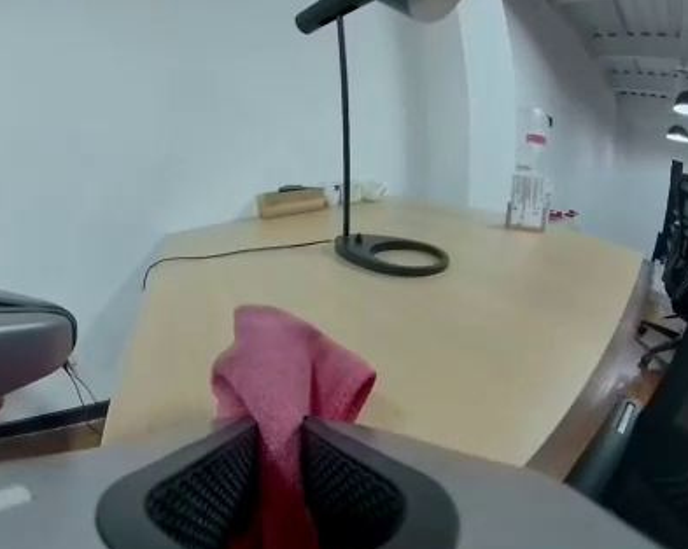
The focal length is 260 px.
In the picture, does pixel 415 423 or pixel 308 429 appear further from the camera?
pixel 415 423

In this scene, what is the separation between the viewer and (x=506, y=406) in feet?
0.587

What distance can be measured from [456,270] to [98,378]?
1326 mm

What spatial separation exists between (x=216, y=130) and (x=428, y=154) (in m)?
1.013

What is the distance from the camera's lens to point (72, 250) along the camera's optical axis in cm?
62.8

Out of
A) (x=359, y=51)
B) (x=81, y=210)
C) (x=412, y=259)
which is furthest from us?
(x=359, y=51)

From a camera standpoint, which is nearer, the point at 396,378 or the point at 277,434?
the point at 277,434

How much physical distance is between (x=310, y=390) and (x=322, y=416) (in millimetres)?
14

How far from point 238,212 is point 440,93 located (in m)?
1.097

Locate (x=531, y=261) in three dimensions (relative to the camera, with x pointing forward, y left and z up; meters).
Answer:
(0.447, -0.337, 0.026)

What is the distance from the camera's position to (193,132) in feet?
2.504

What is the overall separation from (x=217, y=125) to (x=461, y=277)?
906 millimetres

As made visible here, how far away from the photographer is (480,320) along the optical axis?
0.285 meters

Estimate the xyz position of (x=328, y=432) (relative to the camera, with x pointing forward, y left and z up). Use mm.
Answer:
(88, 4, -58)

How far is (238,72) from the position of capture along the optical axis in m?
0.778

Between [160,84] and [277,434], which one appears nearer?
[277,434]

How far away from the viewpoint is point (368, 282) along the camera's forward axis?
1.245ft

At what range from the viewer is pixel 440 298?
33.4 cm

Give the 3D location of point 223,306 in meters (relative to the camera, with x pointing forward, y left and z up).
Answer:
(0.316, 0.155, -0.042)

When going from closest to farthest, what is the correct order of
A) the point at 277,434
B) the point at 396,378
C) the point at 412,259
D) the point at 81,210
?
the point at 277,434 < the point at 396,378 < the point at 412,259 < the point at 81,210

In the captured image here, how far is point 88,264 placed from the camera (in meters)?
0.671

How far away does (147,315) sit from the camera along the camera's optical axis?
0.288 m

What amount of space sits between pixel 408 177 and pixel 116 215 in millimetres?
1301
